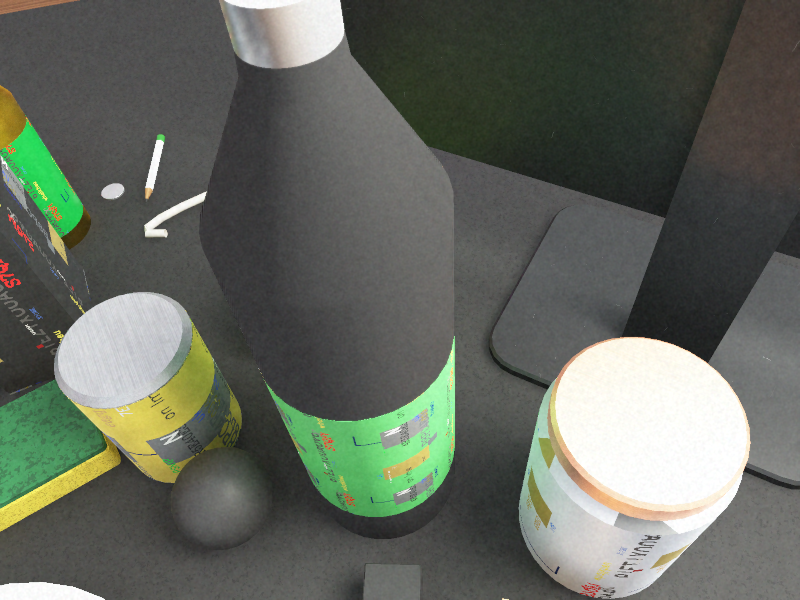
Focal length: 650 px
Question: The pencil @ (154,166) is less than 0.82 meters from camera, true? (Y/N)
Answer: Y.

Question: The coin @ (112,191) is less than 1 meter from camera, true? (Y/N)
Answer: Y.

Question: The can @ (148,382) is less than 0.8 meters from camera, true? (Y/N)
Answer: Y.

